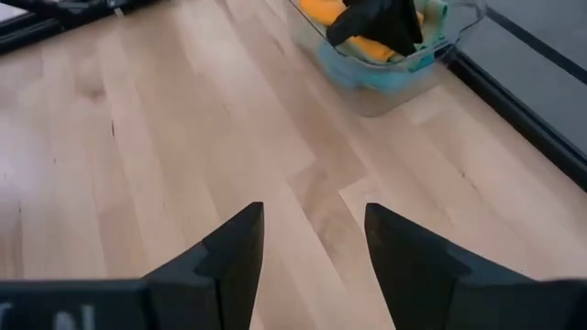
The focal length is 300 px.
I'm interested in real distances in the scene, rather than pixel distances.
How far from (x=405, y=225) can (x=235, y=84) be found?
413mm

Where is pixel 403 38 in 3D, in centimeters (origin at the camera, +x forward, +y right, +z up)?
(34.8, 13.0, 14.9)

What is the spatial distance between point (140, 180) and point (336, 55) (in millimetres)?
311

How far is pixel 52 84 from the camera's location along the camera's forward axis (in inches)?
19.81

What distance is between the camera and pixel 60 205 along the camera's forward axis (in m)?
0.39

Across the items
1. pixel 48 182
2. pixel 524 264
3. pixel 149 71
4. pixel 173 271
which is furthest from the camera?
pixel 149 71

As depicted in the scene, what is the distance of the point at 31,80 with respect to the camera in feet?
1.69

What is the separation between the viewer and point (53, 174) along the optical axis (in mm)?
418

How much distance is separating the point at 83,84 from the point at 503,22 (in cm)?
215.4

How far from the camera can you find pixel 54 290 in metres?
0.03

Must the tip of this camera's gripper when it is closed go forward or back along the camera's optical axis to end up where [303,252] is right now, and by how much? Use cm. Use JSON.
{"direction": "forward", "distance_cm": 22.4}

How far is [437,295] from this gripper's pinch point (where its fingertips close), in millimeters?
47

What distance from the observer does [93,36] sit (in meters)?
0.55

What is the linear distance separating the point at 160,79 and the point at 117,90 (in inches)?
2.81

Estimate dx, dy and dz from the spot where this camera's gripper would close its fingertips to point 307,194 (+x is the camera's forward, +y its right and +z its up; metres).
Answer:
(0.254, 0.008, -0.018)

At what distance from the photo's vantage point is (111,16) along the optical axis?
0.57 m

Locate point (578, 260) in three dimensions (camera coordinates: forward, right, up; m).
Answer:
(0.299, 0.290, -0.097)

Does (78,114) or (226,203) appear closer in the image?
(226,203)

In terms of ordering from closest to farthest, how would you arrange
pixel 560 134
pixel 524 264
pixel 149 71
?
1. pixel 524 264
2. pixel 560 134
3. pixel 149 71

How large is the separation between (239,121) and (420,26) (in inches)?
10.83

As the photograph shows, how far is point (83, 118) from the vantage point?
461 millimetres

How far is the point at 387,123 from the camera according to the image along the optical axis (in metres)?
0.40

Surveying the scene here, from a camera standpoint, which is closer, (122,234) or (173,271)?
(173,271)

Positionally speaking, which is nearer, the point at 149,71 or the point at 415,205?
the point at 415,205

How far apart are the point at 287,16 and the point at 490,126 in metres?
0.36

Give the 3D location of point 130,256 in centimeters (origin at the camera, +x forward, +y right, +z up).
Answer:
(35.2, -19.3, -10.9)

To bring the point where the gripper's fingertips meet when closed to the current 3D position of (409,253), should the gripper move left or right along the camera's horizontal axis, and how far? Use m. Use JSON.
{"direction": "right", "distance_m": 0.022}
